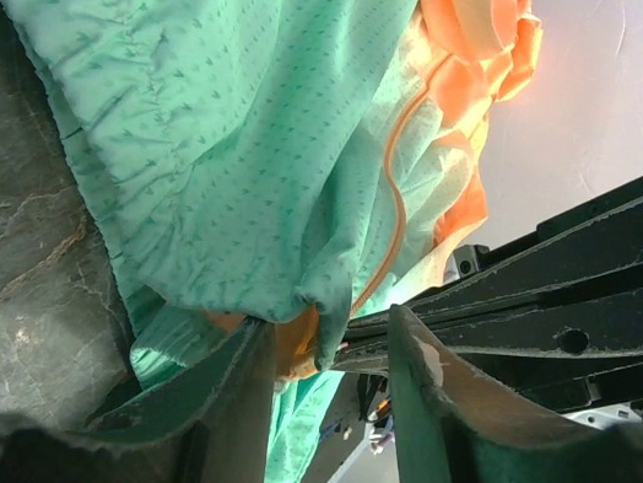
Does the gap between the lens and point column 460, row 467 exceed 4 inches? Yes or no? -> no
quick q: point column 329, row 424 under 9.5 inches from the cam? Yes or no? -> no
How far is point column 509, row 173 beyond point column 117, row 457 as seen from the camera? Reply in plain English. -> Point column 509, row 173 is farther by 28.7 inches.
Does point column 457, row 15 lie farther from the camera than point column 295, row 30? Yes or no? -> yes
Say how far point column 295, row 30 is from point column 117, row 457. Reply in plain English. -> Around 7.2 inches, point to point.
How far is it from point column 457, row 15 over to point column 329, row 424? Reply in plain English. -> Close to 12.4 inches.
